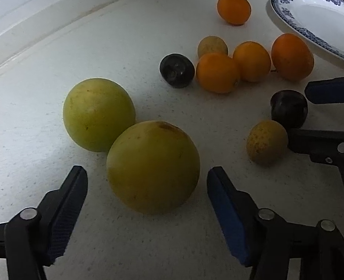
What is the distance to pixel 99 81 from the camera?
5.19 inches

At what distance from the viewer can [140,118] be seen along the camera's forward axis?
0.166m

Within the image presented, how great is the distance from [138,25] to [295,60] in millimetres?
187

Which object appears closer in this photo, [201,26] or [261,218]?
[261,218]

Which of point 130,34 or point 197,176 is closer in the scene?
point 197,176

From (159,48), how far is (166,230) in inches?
6.77

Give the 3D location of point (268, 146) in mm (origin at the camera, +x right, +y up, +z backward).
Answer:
(56, -5, -123)

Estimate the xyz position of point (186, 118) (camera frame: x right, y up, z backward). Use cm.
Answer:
(1.0, 1.5, -16.1)

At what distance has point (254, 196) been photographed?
0.125 m

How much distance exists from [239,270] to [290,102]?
0.104m

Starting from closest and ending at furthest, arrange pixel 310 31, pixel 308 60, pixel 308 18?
pixel 308 60 < pixel 310 31 < pixel 308 18

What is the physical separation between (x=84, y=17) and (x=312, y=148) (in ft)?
1.089

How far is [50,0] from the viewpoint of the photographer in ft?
0.798

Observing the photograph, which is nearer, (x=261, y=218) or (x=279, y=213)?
(x=261, y=218)

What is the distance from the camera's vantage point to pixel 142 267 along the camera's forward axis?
0.108 m

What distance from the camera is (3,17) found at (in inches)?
8.42

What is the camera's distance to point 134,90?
184mm

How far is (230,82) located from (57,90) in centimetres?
15.8

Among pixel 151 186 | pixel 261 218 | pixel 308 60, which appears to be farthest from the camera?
pixel 308 60

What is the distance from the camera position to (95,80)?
0.132m

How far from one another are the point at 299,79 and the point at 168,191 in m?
0.143

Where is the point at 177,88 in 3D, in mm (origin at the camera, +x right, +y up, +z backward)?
(5, 41, -179)

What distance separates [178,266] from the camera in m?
0.108
